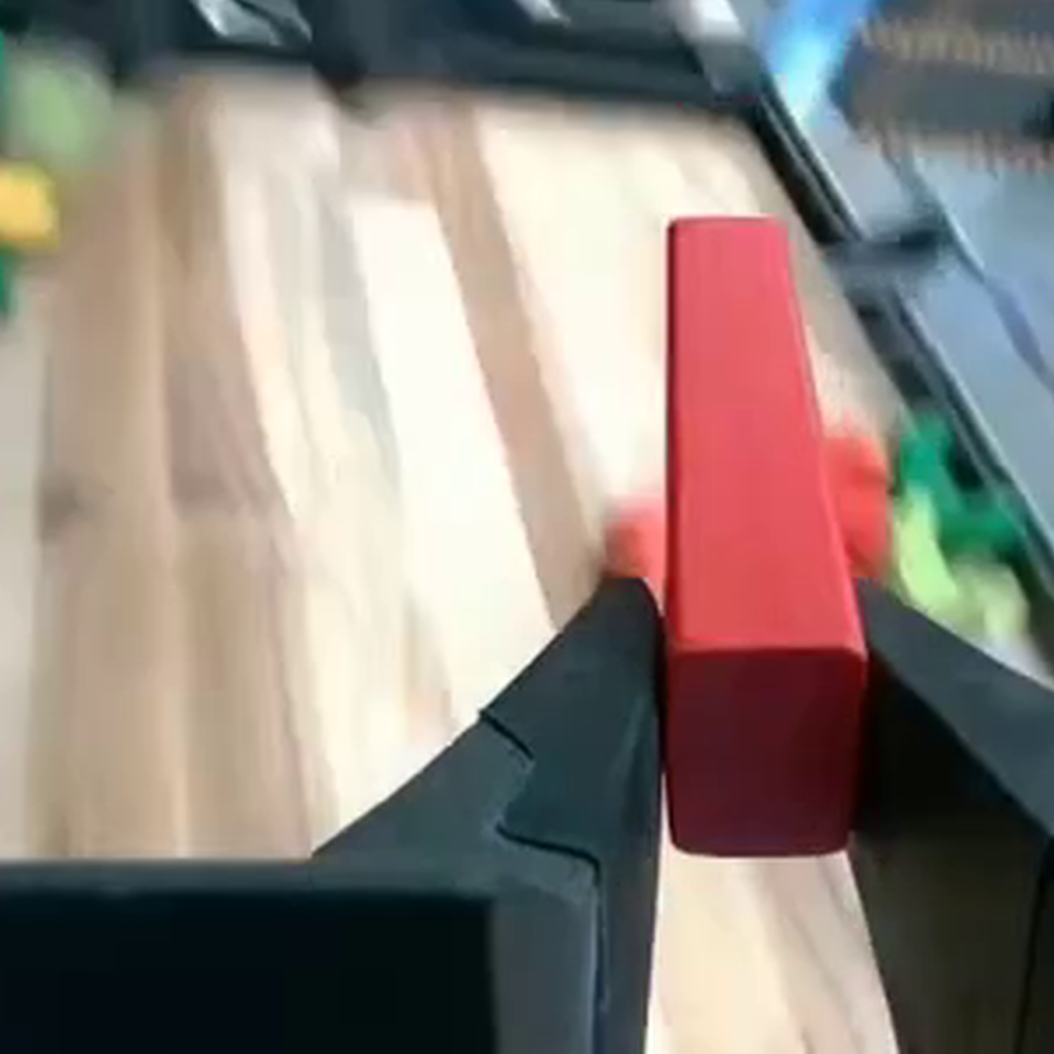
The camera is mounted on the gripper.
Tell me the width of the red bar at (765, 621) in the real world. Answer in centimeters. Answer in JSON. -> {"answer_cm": 1.4}
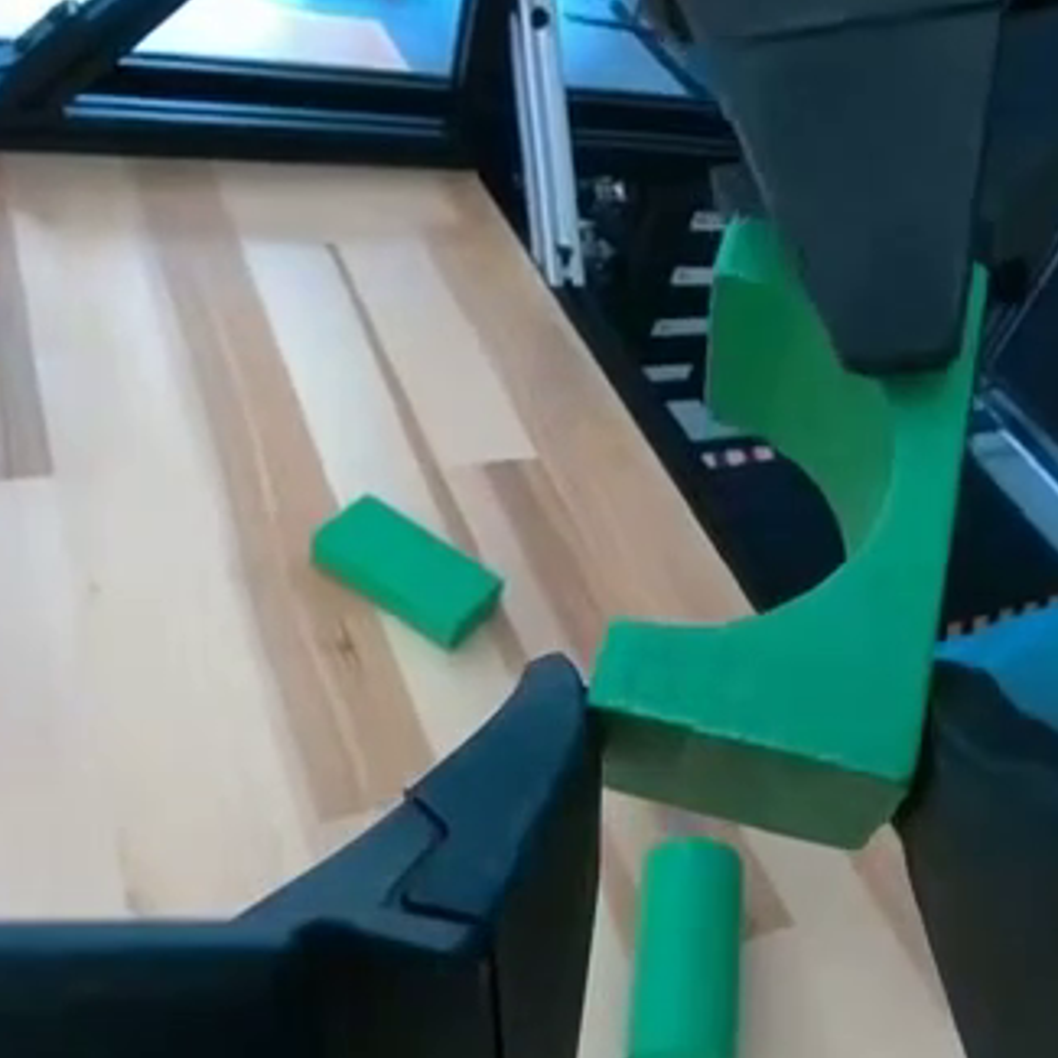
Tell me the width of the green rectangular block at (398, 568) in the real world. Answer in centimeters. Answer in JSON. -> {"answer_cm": 3.1}
